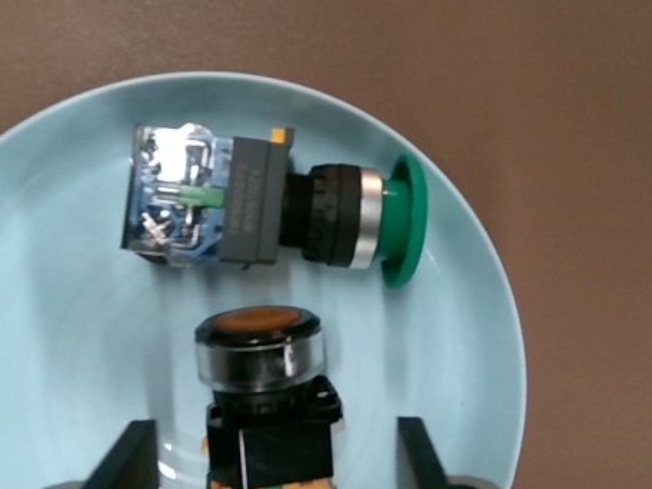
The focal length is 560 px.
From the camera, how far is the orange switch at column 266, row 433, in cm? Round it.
Roughly 15 centimetres.
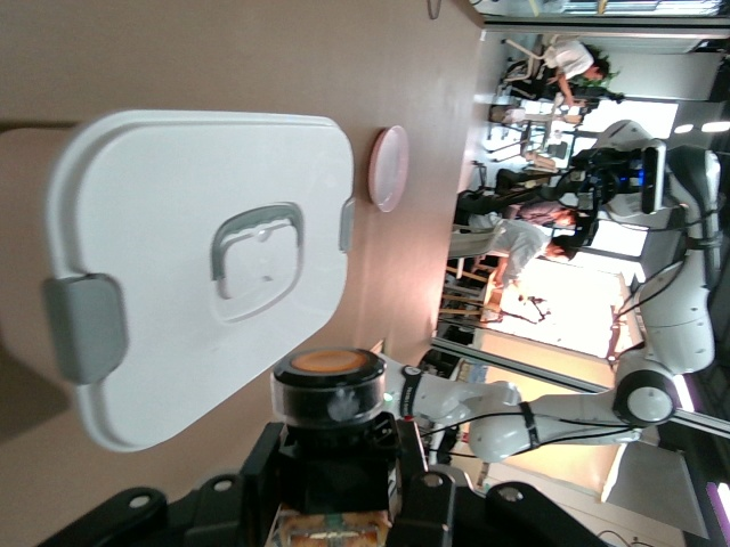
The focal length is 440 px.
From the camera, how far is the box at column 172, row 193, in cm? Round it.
Roughly 28 centimetres.
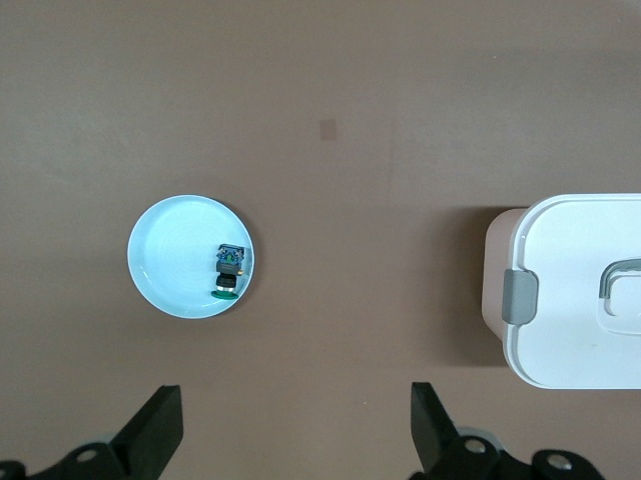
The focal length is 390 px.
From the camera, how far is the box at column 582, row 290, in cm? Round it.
Roughly 44 centimetres.
